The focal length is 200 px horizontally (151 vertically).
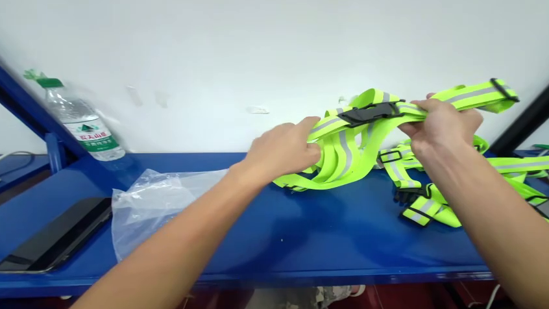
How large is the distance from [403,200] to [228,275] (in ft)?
1.275

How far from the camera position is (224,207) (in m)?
0.189

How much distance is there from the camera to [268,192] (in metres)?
0.456

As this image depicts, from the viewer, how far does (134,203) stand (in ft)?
1.183

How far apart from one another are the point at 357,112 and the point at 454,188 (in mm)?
173

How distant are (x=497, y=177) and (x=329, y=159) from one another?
0.629 ft

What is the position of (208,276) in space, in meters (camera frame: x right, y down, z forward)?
(-0.129, 0.312, 0.371)

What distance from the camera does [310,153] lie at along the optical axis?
0.834 ft

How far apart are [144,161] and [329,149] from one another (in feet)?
1.691

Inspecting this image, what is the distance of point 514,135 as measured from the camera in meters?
0.481

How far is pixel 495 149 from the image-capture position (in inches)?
20.78

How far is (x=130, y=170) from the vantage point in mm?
590

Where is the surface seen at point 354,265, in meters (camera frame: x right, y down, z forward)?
(0.163, 0.299, 0.365)

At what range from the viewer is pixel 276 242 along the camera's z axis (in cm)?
40.5

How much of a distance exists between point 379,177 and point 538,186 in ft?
1.189

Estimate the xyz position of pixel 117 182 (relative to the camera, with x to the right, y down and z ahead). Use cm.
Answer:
(-42.5, 10.3, 59.6)

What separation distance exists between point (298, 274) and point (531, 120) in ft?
2.386

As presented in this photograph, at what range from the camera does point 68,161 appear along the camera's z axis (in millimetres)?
591
